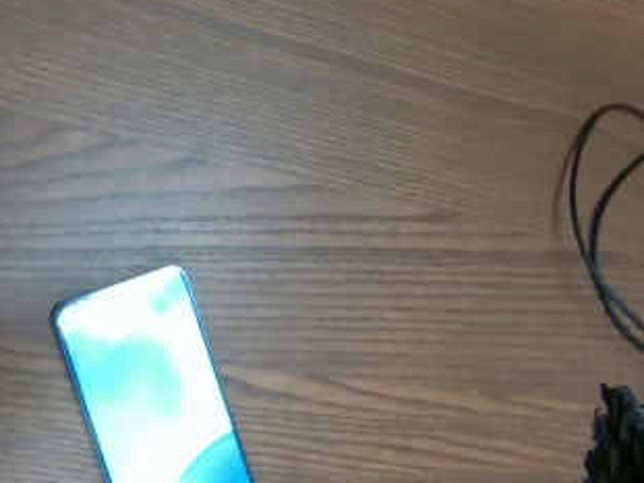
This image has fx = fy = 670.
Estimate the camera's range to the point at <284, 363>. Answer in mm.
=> ~419 millimeters
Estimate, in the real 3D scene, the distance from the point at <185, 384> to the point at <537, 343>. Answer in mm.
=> ~268 millimeters
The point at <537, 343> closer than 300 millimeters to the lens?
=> no
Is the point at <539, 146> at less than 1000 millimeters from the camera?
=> yes
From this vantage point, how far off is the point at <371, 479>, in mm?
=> ~441 millimeters
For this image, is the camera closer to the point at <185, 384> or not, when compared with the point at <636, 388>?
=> yes
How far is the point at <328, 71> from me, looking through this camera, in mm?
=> ~447 millimeters
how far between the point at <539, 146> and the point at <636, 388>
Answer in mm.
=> ~207 millimeters
